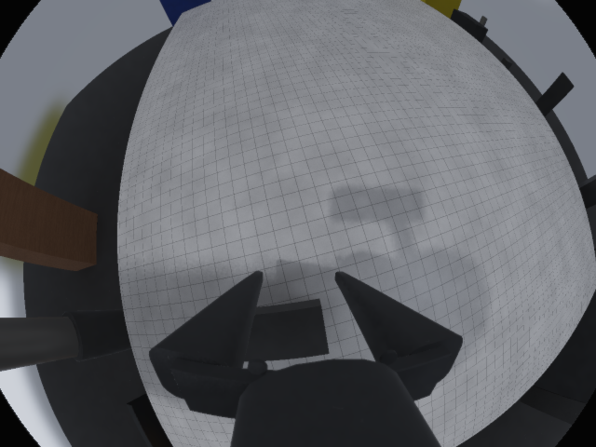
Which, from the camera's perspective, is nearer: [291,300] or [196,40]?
[291,300]

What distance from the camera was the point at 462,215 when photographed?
19.2cm

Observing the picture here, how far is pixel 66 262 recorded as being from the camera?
835mm

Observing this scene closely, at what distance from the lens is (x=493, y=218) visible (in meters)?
0.187

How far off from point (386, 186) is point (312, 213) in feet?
0.278

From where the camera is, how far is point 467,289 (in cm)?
17.2

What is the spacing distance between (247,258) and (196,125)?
0.667 ft

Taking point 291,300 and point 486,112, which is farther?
point 486,112

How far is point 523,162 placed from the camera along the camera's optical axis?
201 millimetres

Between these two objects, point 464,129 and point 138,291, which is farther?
point 464,129

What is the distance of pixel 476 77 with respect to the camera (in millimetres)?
255

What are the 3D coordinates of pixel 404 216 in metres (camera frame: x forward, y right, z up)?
(0.198, 0.109, 0.007)

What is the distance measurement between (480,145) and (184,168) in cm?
41.3

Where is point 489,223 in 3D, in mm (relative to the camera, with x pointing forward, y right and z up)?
(186, 236, -1)

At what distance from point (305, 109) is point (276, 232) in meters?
0.161

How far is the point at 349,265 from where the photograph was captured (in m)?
0.191

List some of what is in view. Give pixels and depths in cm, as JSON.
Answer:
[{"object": "block", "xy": [288, 331], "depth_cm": 13.3}]

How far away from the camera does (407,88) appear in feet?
0.804
